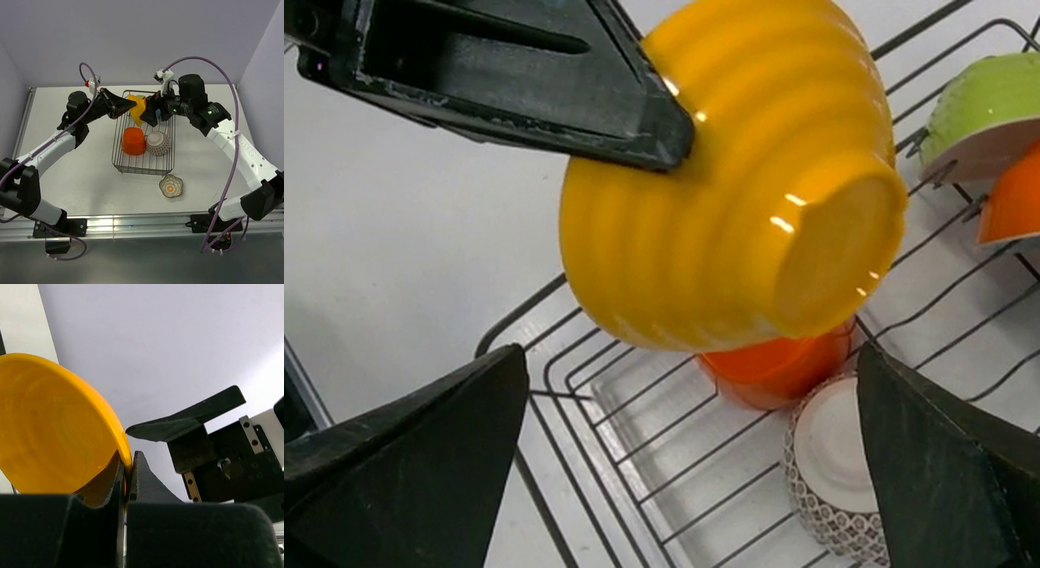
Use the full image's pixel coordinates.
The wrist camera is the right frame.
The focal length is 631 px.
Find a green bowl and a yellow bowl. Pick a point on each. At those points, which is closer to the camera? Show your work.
Green bowl: pixel (1010, 103), depth ≈ 34.0 cm
Yellow bowl: pixel (730, 166), depth ≈ 15.8 cm
Depths: 15.8 < 34.0
Answer: yellow bowl
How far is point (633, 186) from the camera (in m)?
0.163
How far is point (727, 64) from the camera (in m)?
0.161
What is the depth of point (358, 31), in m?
0.150
